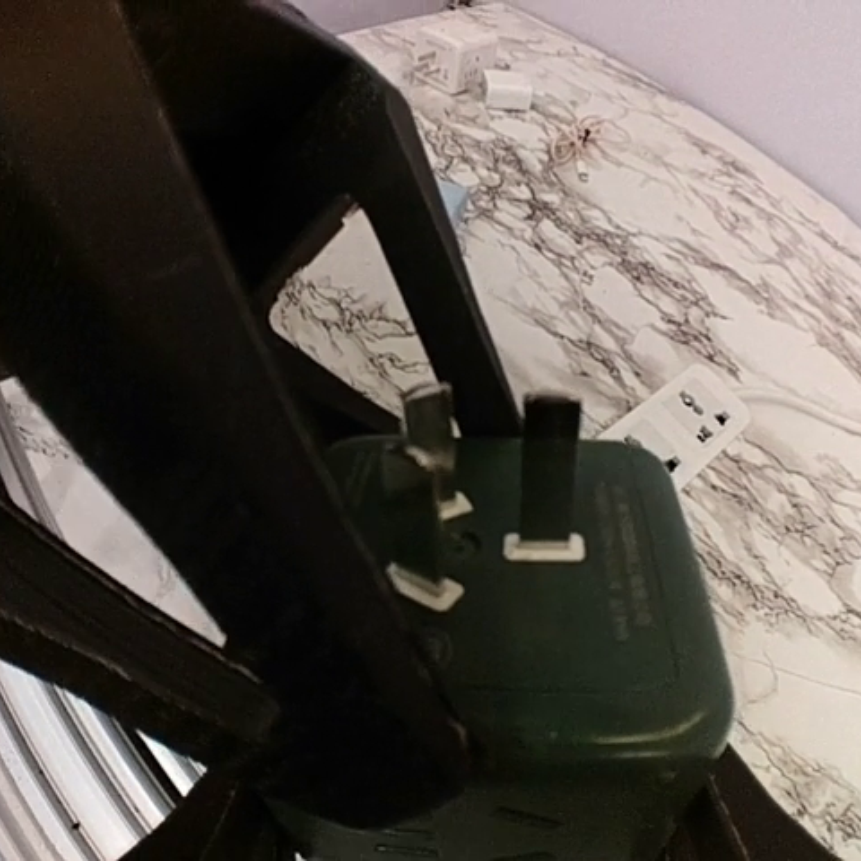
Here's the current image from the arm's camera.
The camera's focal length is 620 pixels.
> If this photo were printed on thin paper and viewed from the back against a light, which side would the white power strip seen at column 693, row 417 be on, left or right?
left
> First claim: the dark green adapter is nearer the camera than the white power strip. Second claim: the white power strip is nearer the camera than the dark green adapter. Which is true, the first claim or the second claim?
the first claim
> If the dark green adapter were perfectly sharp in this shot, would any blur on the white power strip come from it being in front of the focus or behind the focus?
behind the focus
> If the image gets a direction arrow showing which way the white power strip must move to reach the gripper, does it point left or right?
left
